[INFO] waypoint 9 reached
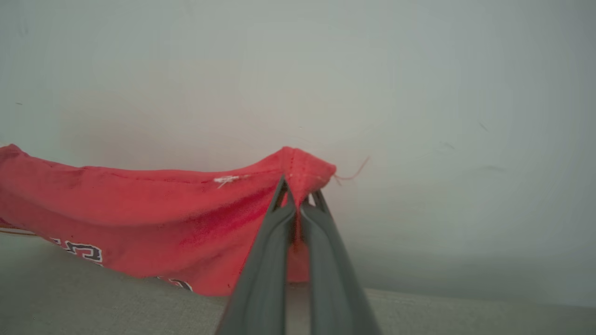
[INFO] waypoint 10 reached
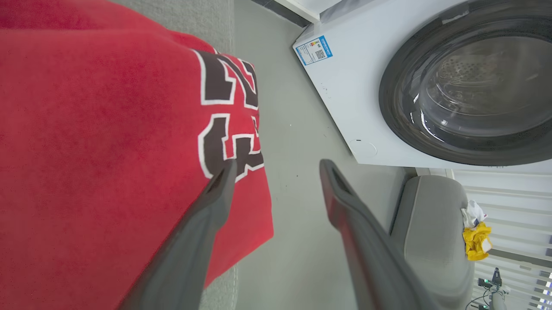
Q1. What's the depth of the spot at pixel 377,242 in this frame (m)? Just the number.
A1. 0.064

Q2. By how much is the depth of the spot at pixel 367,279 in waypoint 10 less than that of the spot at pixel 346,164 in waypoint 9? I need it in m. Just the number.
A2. 0.213

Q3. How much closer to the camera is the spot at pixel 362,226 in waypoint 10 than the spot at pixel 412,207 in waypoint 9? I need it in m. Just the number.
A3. 0.216

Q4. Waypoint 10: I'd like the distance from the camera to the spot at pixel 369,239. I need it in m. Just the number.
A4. 0.065

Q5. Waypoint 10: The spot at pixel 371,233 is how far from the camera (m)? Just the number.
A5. 0.067

